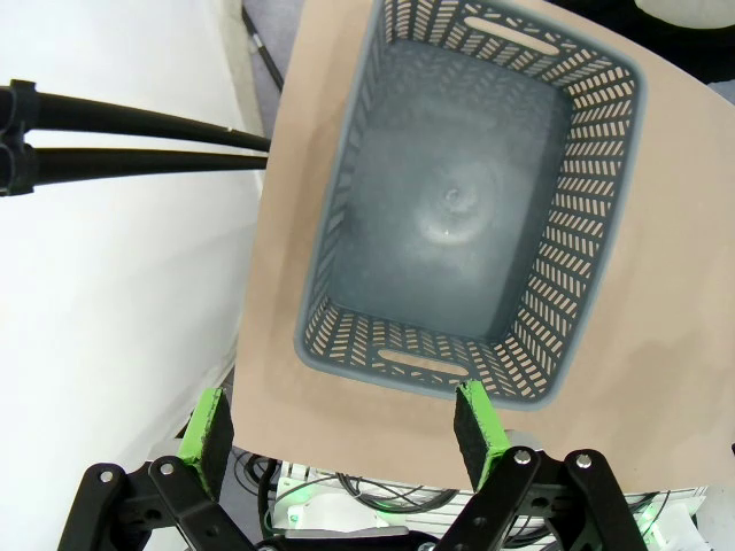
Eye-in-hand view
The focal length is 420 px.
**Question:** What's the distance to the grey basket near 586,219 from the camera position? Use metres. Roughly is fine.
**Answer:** 0.33 metres

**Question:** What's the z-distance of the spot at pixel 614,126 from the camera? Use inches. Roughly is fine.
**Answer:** 12 inches

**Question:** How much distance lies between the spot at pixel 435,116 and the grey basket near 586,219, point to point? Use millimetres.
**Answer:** 173 millimetres

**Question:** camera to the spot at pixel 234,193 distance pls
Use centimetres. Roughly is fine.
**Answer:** 106 centimetres

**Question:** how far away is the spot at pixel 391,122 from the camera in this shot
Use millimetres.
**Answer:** 385 millimetres

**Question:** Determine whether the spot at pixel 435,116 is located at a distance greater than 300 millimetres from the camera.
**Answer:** yes

